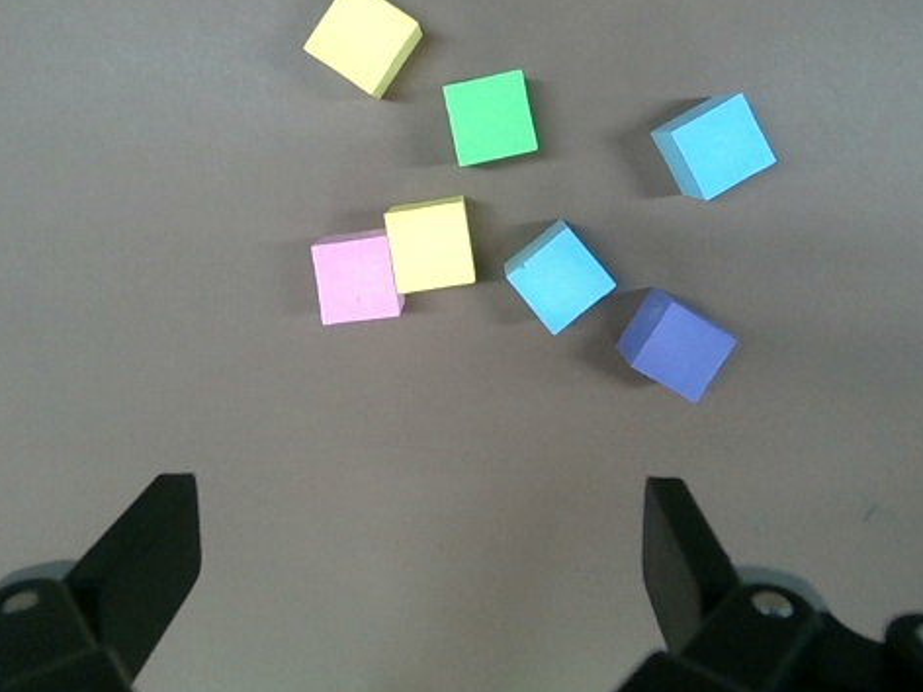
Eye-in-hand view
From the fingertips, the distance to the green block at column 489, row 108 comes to 426 mm.
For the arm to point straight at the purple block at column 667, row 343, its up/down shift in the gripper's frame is 57 mm down.
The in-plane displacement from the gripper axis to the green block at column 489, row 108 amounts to 26 mm to the right and 120 mm up.
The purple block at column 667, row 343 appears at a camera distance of 581 mm.
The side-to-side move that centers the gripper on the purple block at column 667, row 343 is 163 mm to the right.
